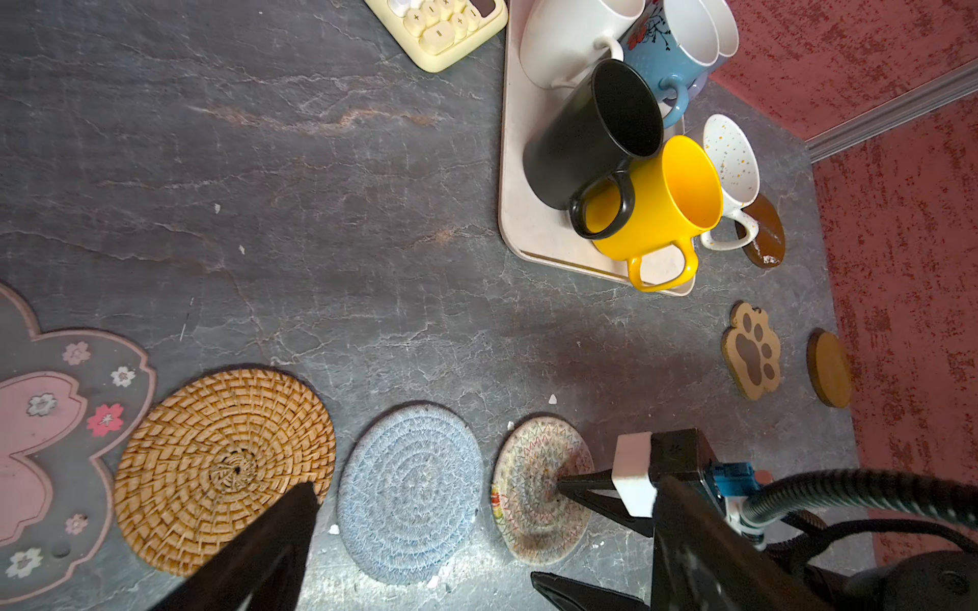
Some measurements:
tool-frame planar gripper move to the black mug - Right 9.2 centimetres / up 7.8 centimetres
required lateral move for the grey coaster at (x=412, y=474) - Left
the tray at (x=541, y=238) side relative to gripper (left/right) - Right
tool tip to the black mug along axis - 22.5 centimetres
